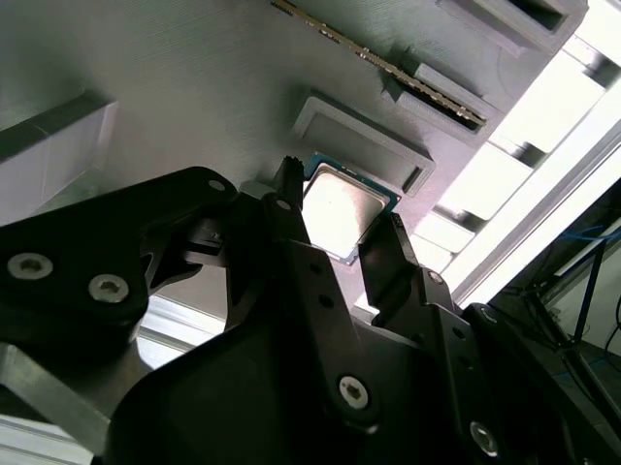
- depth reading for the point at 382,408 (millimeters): 64
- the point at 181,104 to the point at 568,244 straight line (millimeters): 1294
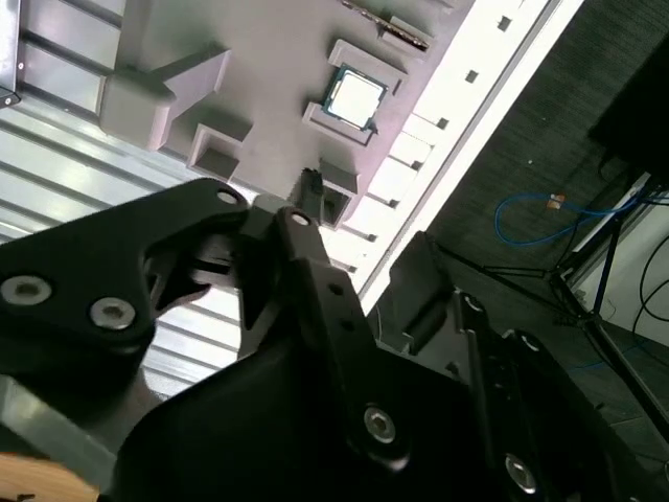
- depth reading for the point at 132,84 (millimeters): 183
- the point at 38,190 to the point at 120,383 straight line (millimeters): 394
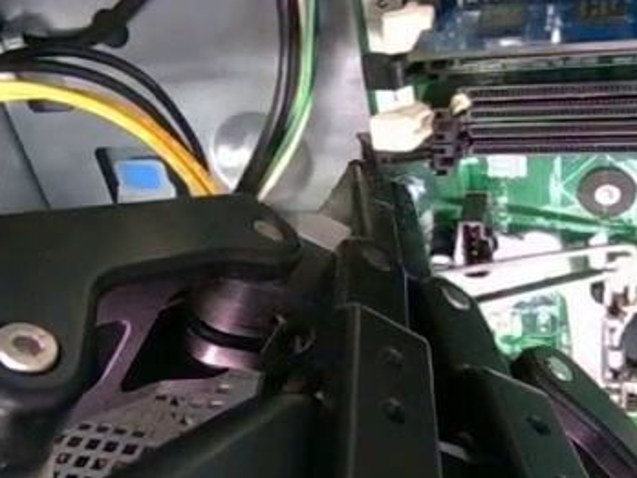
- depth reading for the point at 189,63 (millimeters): 177
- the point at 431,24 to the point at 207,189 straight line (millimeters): 54
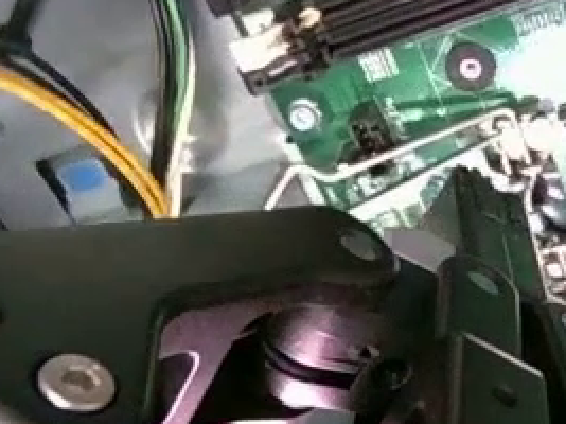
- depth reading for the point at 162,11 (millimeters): 206
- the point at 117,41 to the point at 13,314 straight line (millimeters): 160
